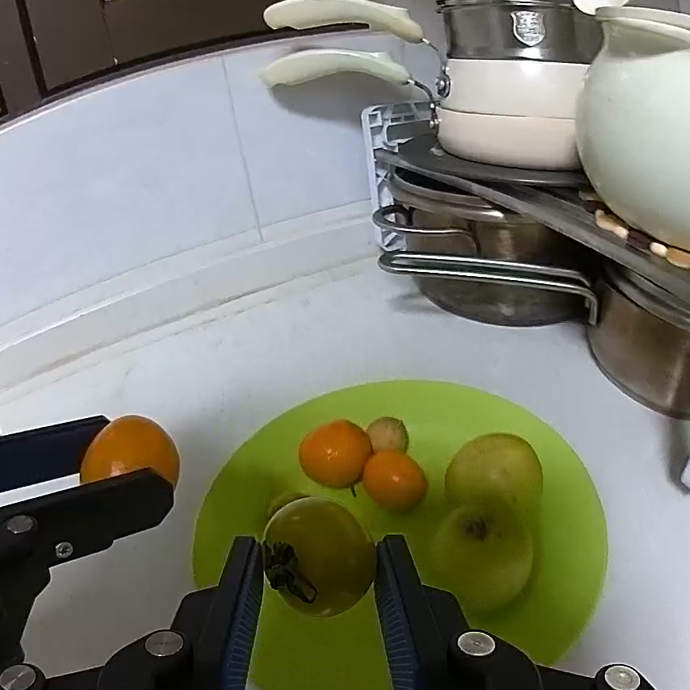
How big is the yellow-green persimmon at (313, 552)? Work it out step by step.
Actual span ≈ 2.9 cm
Edge pixels: (275, 512), (359, 601)
Span in the image = √((359 - 275)² + (601 - 512)²) = 122 px
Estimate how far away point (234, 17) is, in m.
0.38
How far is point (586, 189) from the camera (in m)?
0.28
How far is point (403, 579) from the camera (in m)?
0.10
